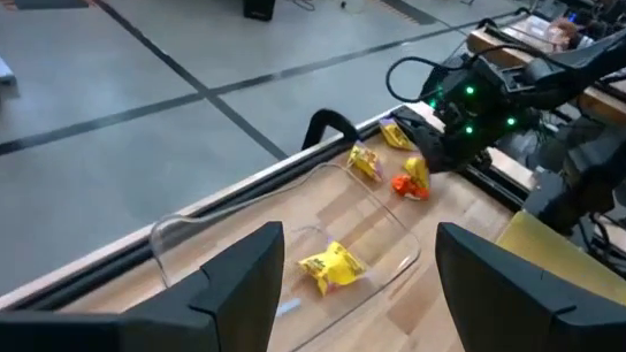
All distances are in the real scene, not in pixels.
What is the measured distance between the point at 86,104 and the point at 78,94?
0.301 feet

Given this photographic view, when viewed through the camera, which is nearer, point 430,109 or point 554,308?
point 554,308

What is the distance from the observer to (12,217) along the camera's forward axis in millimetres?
1382

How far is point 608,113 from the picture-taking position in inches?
53.42

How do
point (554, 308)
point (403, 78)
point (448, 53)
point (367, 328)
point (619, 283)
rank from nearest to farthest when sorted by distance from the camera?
point (554, 308)
point (367, 328)
point (619, 283)
point (403, 78)
point (448, 53)

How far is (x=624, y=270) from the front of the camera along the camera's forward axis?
1.969 feet

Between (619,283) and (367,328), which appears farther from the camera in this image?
(619,283)

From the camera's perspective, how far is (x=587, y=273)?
51.9cm

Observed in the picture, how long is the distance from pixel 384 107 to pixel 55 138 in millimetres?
1993

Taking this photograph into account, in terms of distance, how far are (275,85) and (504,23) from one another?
1.443 metres

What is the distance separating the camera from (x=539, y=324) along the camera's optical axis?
0.061 m

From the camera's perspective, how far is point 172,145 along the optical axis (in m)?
1.877

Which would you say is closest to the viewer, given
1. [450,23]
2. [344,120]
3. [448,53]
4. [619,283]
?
[619,283]

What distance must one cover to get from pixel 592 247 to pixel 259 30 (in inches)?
120.02

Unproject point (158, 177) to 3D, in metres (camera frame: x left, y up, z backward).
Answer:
(0.691, -0.008, -1.700)

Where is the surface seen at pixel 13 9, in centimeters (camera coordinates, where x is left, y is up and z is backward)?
(188.9, 105.0, -242.6)

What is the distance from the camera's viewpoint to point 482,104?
1.741ft

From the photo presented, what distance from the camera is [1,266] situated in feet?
4.097

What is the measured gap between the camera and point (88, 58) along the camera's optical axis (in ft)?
7.374

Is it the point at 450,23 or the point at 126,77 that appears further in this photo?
the point at 450,23

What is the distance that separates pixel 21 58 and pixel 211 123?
3.544 feet

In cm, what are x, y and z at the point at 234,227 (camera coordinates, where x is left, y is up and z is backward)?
(10.5, -6.9, -50.8)

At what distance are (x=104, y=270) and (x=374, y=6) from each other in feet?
15.786
